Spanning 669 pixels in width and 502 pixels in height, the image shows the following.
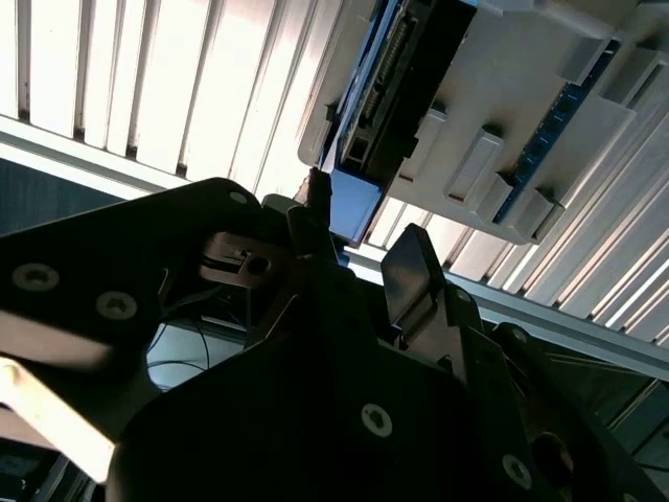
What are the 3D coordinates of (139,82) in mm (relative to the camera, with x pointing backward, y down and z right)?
(-293, -119, -138)

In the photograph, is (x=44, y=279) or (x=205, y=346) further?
(x=205, y=346)

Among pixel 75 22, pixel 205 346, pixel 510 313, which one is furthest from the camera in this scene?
pixel 205 346

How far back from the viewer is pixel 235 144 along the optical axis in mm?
316

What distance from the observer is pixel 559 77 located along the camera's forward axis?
0.906 ft

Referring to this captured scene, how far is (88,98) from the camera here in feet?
0.99

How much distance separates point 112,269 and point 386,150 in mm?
112

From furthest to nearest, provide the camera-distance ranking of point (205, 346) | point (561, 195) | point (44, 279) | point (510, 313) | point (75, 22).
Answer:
point (205, 346) > point (510, 313) > point (561, 195) > point (75, 22) > point (44, 279)

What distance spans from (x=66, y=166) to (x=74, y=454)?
328mm

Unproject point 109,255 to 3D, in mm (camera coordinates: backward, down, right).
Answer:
(-75, 1, -41)

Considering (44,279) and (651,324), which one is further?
(651,324)

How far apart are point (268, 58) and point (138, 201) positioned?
0.746ft

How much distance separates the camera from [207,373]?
6.7cm

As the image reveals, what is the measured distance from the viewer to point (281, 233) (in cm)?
11.0

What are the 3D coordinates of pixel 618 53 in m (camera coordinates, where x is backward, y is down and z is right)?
(-0.267, -0.127, 0.186)

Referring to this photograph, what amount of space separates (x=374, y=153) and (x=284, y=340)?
9.9 centimetres

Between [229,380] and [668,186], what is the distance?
39.1cm

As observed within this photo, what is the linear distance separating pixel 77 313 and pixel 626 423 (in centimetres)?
197.3

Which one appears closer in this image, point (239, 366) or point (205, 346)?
point (239, 366)

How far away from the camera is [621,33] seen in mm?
246

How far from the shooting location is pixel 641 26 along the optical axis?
260 millimetres

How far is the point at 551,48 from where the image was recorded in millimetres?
268

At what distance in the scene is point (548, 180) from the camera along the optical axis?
0.32 meters
